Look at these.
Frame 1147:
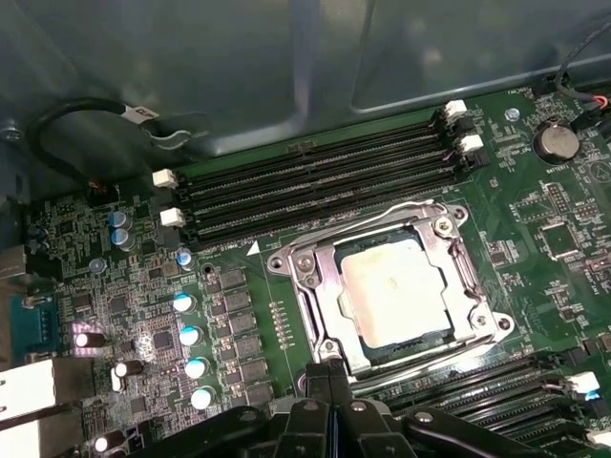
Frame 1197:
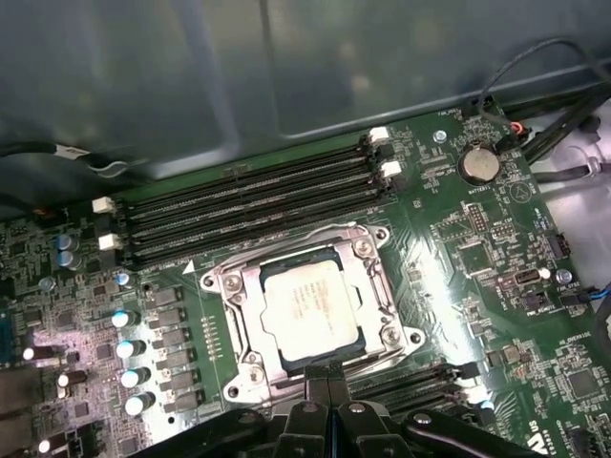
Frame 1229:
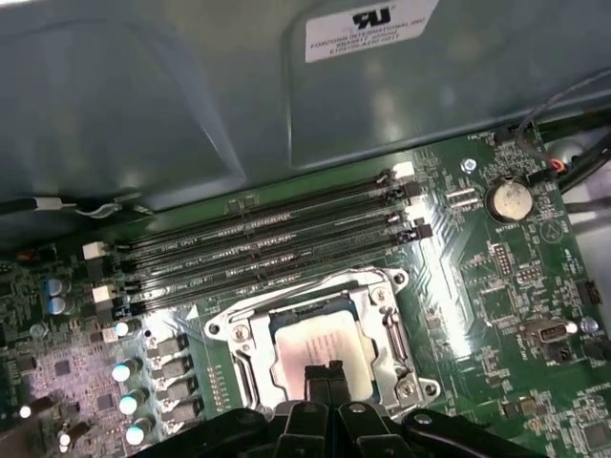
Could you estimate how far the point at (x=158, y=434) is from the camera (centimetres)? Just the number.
17.8
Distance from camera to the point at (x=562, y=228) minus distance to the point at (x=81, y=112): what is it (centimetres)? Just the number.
10.4
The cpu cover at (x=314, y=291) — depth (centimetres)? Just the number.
18.5
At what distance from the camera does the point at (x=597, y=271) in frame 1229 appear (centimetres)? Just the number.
20.8
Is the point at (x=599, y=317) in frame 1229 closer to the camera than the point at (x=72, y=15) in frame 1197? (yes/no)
No.
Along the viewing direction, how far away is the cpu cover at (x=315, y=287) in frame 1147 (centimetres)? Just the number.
17.4
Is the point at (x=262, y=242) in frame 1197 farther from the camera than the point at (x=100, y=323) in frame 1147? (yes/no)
Yes.
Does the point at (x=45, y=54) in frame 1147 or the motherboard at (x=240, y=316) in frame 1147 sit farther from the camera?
motherboard at (x=240, y=316) in frame 1147
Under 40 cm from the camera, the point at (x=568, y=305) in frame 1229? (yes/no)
Yes.
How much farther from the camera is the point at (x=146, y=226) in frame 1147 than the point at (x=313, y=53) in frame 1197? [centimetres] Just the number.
3.3
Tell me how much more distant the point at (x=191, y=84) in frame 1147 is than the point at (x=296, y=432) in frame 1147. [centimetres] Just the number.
5.5
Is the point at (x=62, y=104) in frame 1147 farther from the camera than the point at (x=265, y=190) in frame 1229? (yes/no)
No.
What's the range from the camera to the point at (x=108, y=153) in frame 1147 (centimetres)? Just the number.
16.9
